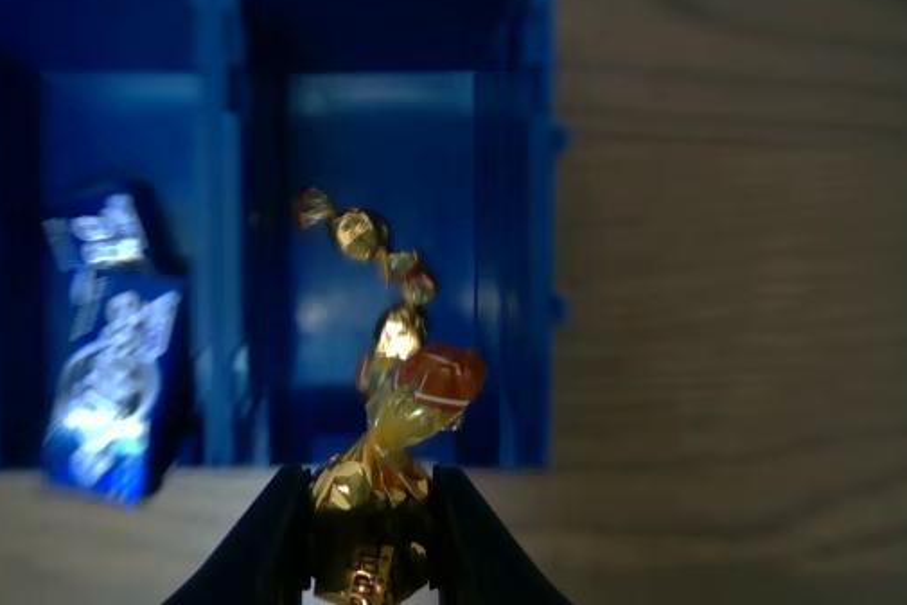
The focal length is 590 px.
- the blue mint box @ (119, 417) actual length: 77 mm
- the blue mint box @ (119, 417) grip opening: 43 mm
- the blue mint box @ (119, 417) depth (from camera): 199 mm
